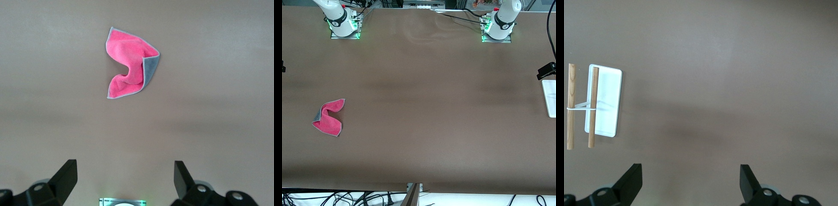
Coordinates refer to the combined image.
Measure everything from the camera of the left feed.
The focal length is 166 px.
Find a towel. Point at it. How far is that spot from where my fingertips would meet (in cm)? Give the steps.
Where the fingertips would meet: pixel (127, 164), depth ≈ 16.4 cm
Towel: pixel (130, 64), depth ≈ 47.5 cm
Forward = object depth − fingertip depth = 47.5 − 16.4 = 31.1 cm
Right of the fingertips ≈ -1.1 cm
Down from the fingertips ≈ -17.2 cm
Straight-line distance = √(forward² + right² + down²) = √(31.1² + (-1.1)² + (-17.2)²) = 35.6 cm
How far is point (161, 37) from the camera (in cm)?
52.1
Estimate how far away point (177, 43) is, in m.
0.53
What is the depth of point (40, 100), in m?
0.57
